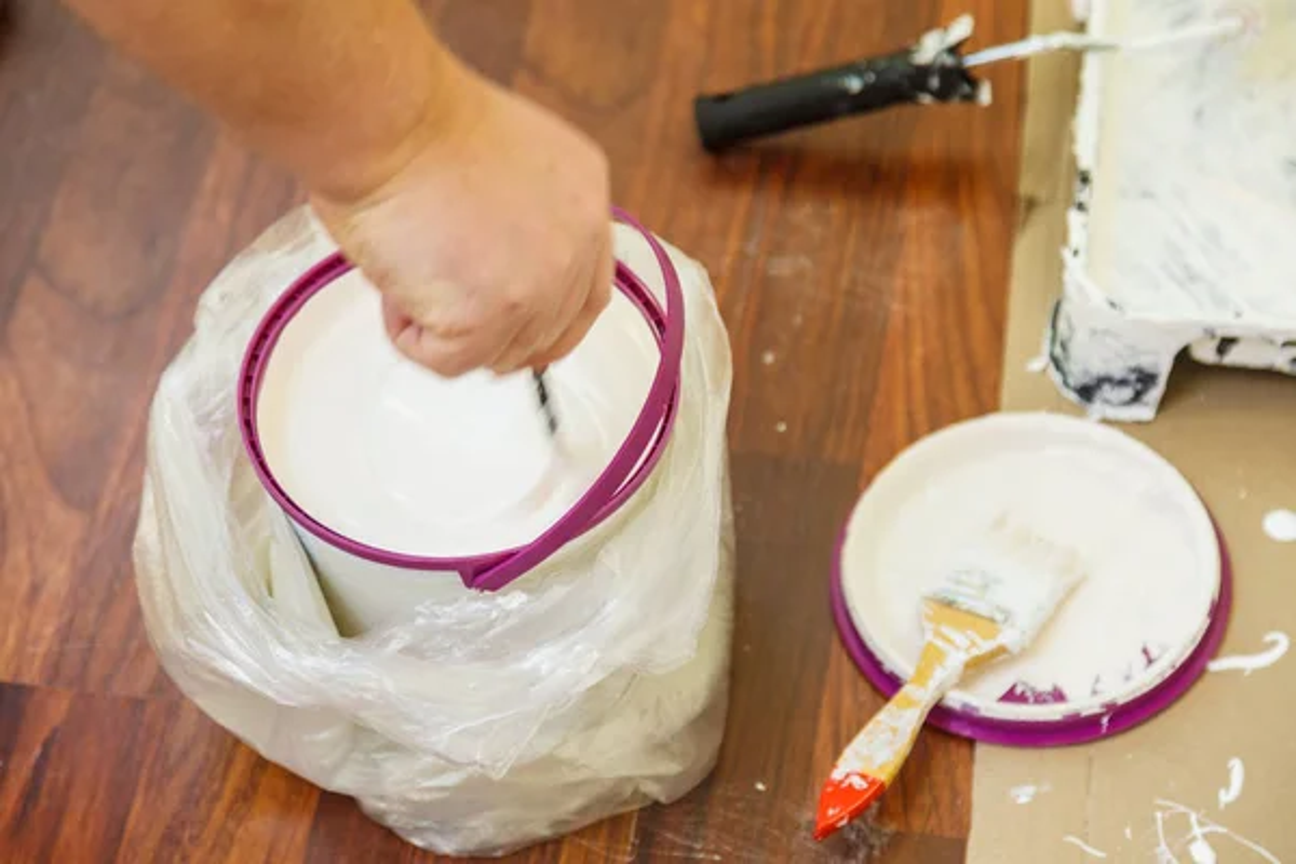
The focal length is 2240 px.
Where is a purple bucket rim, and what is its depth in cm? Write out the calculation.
Pixel: (579, 510)
Opposite edges: (243, 441), (675, 411)
Apparent size = sqrt((675 - 243)^2 + (441 - 411)^2) = 433 px
True size: about 21.0 cm
Distance from the camera = focal length * true size / apparent size = 2240 * 21.0 / 433 = 108.6 cm
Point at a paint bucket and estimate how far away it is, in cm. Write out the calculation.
Pixel: (450, 443)
Opposite edges: (255, 469), (679, 400)
Apparent size = sqrt((679 - 255)^2 + (469 - 400)^2) = 430 px
True size: about 21.6 cm
Distance from the camera = focal length * true size / apparent size = 2240 * 21.6 / 430 = 112.5 cm
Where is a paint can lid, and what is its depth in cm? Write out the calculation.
Pixel: (1059, 504)
Opposite edges: (843, 534), (1223, 616)
Apparent size = sqrt((1223 - 843)^2 + (616 - 534)^2) = 389 px
True size: about 22.9 cm
Distance from the camera = focal length * true size / apparent size = 2240 * 22.9 / 389 = 131.9 cm
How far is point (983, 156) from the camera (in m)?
1.481
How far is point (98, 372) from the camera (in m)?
1.429
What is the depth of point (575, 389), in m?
1.146
